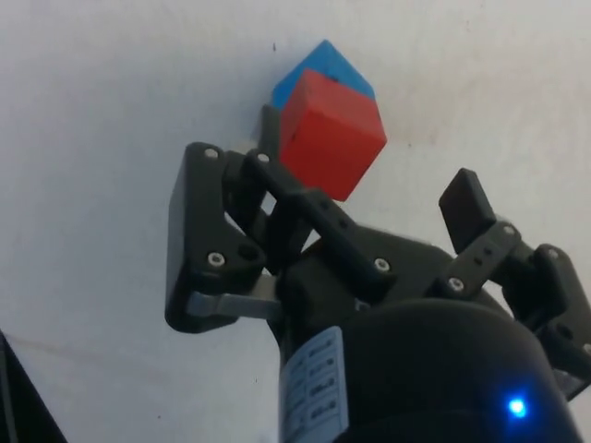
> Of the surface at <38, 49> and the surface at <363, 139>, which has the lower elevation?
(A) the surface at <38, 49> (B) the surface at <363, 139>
(A)
